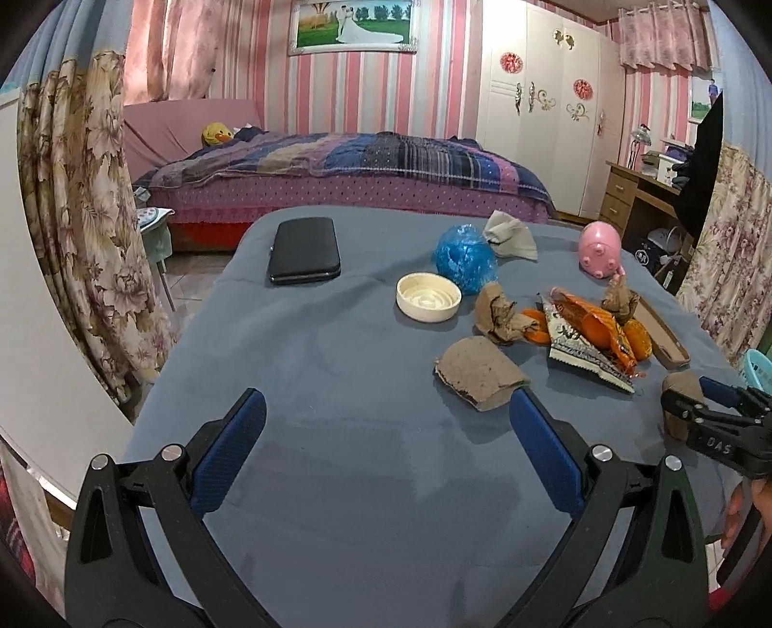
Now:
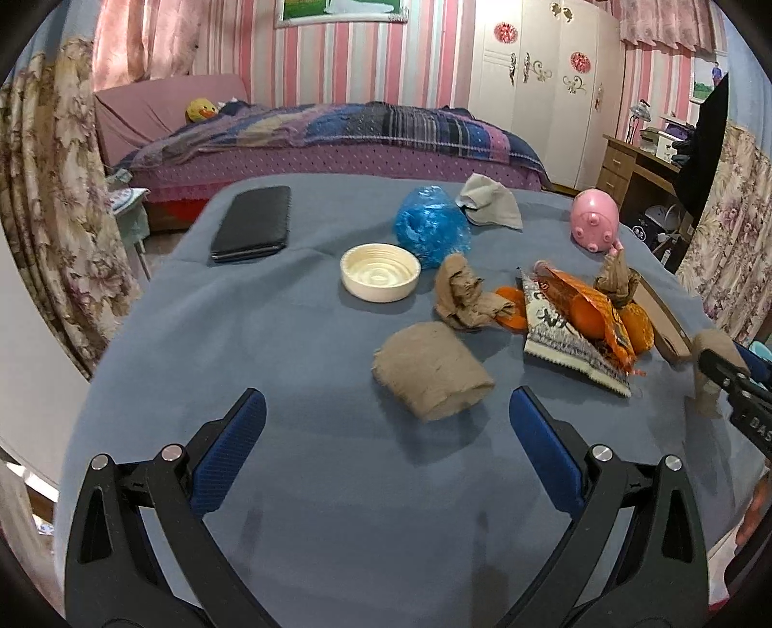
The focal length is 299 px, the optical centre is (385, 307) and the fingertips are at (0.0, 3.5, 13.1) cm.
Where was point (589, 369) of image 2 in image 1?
[599, 370]
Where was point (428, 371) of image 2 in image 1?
[481, 372]
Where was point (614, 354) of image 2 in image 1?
[619, 360]
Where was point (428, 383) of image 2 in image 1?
[483, 380]
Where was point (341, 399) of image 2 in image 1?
[412, 396]
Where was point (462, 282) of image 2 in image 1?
[501, 305]
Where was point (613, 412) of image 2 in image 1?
[620, 406]
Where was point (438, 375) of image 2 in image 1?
[490, 374]
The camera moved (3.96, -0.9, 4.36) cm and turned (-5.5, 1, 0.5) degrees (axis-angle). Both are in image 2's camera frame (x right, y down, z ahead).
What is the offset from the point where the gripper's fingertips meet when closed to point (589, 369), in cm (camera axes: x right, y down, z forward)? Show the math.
Same point in image 1: (599, 370)
Lens distortion: too large to triangulate
Depth ≈ 15.8 cm
Right of the camera ≈ 13.2 cm
Down from the camera ≈ 4.0 cm
Offset = (right, down, depth) - fingertips = (13.2, 4.0, 15.8) - (0.0, 3.5, 13.1) = (13.2, 0.5, 2.7) cm
Is that point where the fingertips would close? no
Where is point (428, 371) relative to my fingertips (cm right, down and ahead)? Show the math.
Same point in image 1: (481, 372)
Lens distortion: too large to triangulate
Depth ≈ 14.9 cm
Right of the camera = (x - centre x) × depth / focal length = (428 - 385) × 14.9 / 299 = 2.1 cm
Down from the camera = (y - centre y) × depth / focal length = (371 - 307) × 14.9 / 299 = 3.2 cm
Offset = (right, down, depth) - fingertips = (2.1, 3.2, 14.9) - (0.0, 3.5, 13.1) = (2.1, -0.3, 1.8) cm
Is that point where the fingertips would close? no
